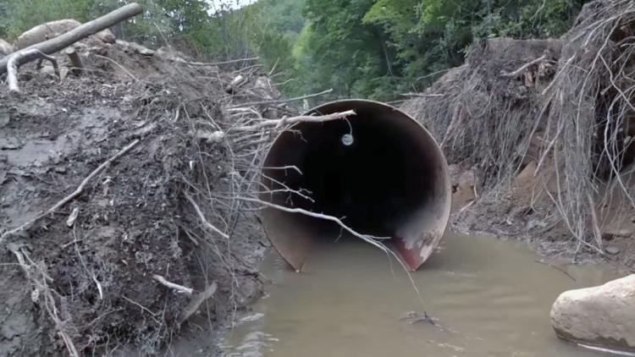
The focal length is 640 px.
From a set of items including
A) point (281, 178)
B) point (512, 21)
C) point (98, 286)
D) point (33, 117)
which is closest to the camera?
point (98, 286)

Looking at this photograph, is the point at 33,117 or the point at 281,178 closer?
the point at 33,117

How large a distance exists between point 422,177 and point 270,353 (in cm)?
378

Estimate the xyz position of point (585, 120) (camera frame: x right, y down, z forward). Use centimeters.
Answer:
(271, -59, 643)

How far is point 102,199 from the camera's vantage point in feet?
13.7

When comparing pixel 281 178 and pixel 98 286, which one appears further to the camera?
pixel 281 178

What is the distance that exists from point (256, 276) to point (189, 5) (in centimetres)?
1785

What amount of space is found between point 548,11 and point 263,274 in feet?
23.7

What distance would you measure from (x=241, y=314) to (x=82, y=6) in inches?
680

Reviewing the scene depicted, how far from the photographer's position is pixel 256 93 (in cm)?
938

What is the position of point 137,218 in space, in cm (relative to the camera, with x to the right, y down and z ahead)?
(-118, 26, 418)

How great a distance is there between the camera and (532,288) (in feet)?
19.0

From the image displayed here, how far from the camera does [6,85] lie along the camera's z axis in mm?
5145

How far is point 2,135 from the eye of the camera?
14.8 ft

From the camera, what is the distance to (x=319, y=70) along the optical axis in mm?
31453

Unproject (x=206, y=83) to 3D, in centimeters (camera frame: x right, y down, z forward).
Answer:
(-122, -104, 695)

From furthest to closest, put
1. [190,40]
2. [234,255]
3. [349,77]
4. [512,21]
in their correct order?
[349,77] > [190,40] > [512,21] > [234,255]

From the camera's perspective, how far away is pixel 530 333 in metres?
4.67

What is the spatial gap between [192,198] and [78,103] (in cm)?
124

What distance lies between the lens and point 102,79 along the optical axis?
580 cm

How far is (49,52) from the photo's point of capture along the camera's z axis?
20.4ft

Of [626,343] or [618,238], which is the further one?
[618,238]

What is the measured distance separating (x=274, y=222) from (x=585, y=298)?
11.3 feet
